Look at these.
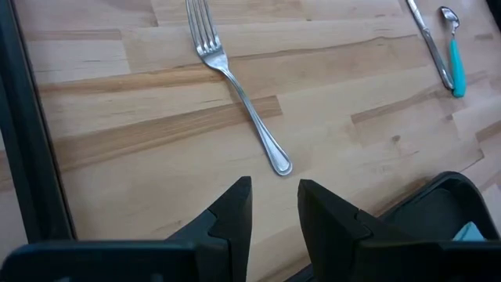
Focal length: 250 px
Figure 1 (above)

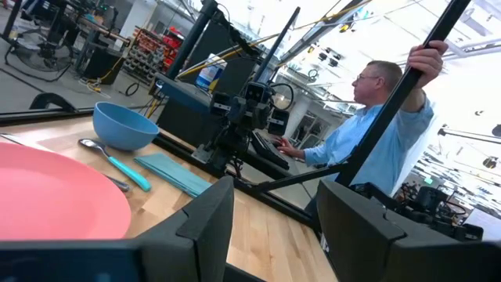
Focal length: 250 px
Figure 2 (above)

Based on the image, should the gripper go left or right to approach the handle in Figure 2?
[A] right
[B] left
B
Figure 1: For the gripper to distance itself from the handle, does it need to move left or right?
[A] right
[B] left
B
